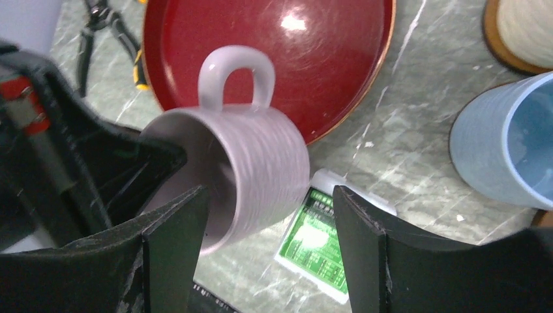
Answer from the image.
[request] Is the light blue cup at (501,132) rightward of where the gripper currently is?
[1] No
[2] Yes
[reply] [2]
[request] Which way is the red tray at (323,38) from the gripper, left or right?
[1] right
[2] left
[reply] [1]
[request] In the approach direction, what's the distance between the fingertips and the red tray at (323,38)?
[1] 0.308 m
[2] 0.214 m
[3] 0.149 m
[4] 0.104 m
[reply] [2]
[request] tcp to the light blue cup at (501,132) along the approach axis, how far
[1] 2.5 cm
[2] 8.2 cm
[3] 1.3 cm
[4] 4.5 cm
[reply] [4]
